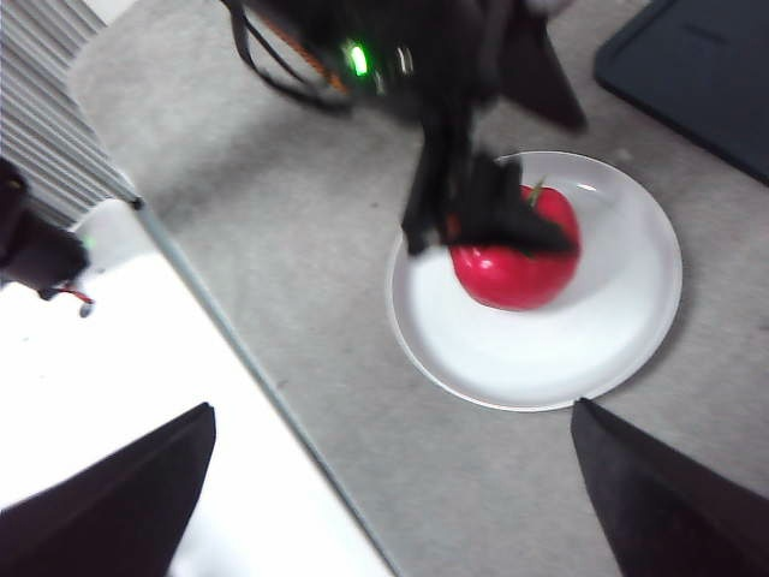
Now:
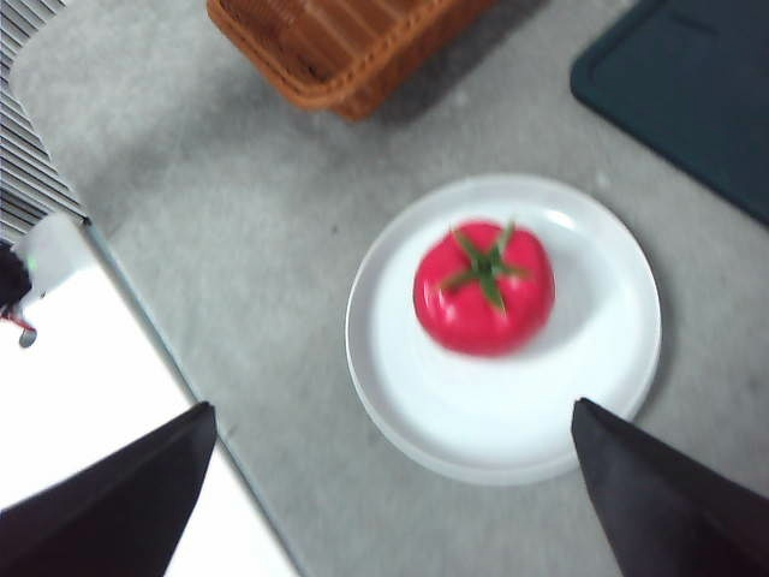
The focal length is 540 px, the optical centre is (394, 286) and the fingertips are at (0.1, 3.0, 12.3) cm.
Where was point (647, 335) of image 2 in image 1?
[666, 286]
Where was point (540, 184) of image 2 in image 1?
[567, 157]
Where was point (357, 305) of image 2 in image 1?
[398, 269]
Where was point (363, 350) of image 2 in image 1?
[404, 309]
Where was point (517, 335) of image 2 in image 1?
[547, 291]
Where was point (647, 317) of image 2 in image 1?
[666, 270]
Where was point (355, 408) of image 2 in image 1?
[396, 359]
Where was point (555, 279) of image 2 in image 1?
[583, 238]
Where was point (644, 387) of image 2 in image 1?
[665, 328]
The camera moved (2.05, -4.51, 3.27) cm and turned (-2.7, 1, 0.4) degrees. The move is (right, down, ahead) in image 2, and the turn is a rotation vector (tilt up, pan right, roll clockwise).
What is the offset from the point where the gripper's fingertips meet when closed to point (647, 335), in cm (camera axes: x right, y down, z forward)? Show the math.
Match in image 1: (666, 286)
Lens distortion: small
Without the rotation = (666, 286) rotated by (2.7, -1, -0.4) degrees = (655, 259)
Shift in y = 259 - 335 = -76 px
Pixels from centre = 259 - 286 = -27 px
Depth = (focal length * move down - pixels from centre * move ahead) / shift = (540 * (-4.51) - (-27) * 3.27) / (-76) = (-2435.4 - (-88.29)) / (-76) = -2347.11 / (-76) = 30.9 cm
Right of the camera = (x - centre x) * depth / focal length = (647 - 394) * 30.9 / 540 = 14.5 cm
Down from the camera = (y - centre y) * depth / focal length = (335 - 286) * 30.9 / 540 = 2.8 cm
Offset = (right, down, depth) - fingertips = (14.5, 2.8, 30.9) - (0.1, 3.0, 12.3) = (14.4, -0.2, 18.6) cm
Between the fingers? no
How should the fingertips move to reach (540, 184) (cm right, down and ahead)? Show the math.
Match in image 1: (567, 157)
Lens distortion: small
Without the rotation = (567, 157) rotated by (2.7, -1, -0.4) degrees = (558, 129)
Shift in y = 129 - 184 = -55 px
Pixels from centre = 129 - 286 = -157 px
Depth = (focal length * move down - pixels from centre * move ahead) / shift = (540 * (-4.51) - (-157) * 3.27) / (-55) = (-2435.4 - (-513.39)) / (-55) = -1922.01 / (-55) = 34.9 cm
Right of the camera = (x - centre x) * depth / focal length = (540 - 394) * 34.9 / 540 = 9.4 cm
Down from the camera = (y - centre y) * depth / focal length = (184 - 286) * 34.9 / 540 = -6.6 cm
Offset = (right, down, depth) - fingertips = (9.4, -6.6, 34.9) - (0.1, 3.0, 12.3) = (9.3, -9.6, 22.6) cm
Between the fingers? no
